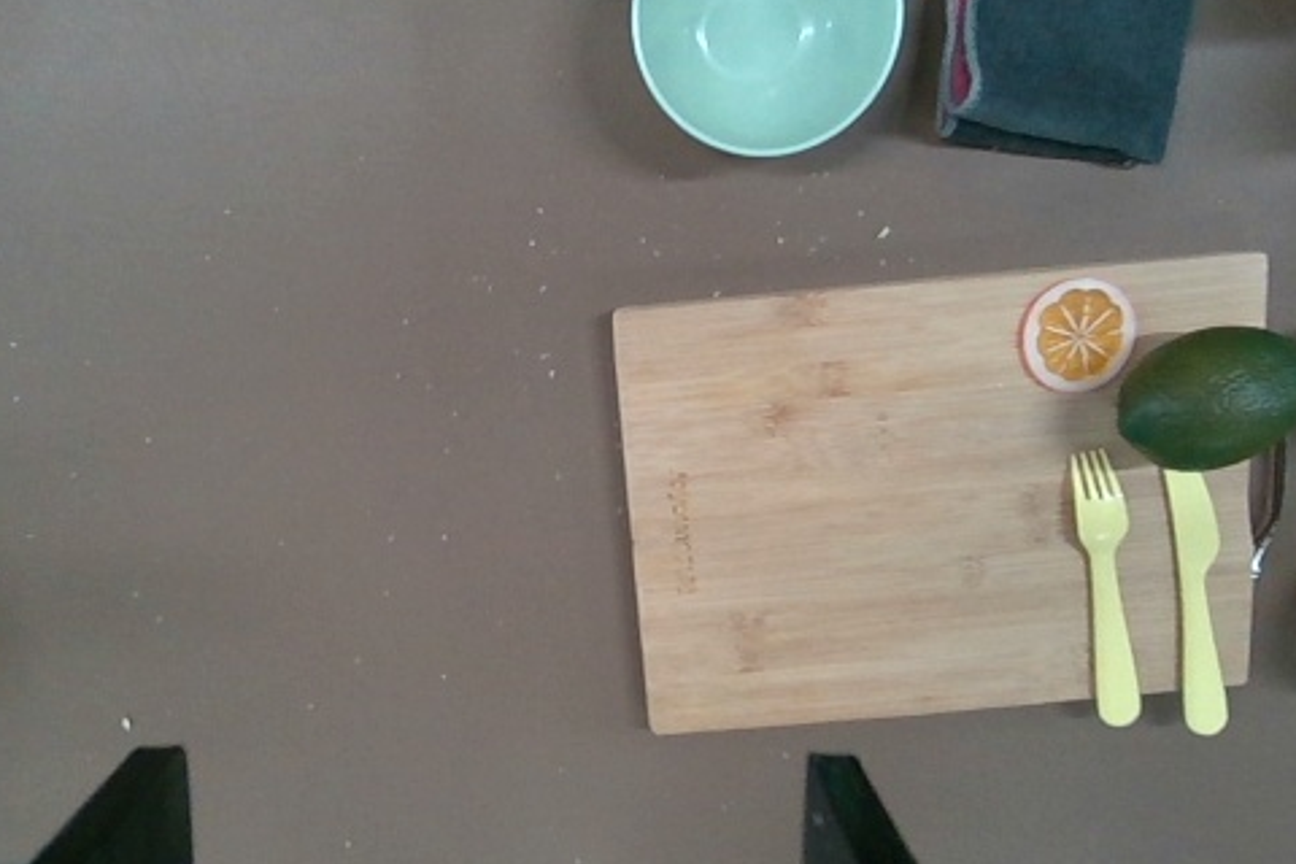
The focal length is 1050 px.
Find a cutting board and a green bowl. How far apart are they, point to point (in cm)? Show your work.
Cutting board: at (849, 454), depth ≈ 54.0 cm
Green bowl: at (770, 1), depth ≈ 49.3 cm
Gap in the image plane ≈ 22.3 cm
Depth gap = 54.0 − 49.3 = 4.7 cm
Straight-line distance = √(gap in the image plane² + depth gap²) = √(22.3² + 4.7²) = 22.8 cm
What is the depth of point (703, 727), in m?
0.578
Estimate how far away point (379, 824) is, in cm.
61.1
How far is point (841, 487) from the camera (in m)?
0.544
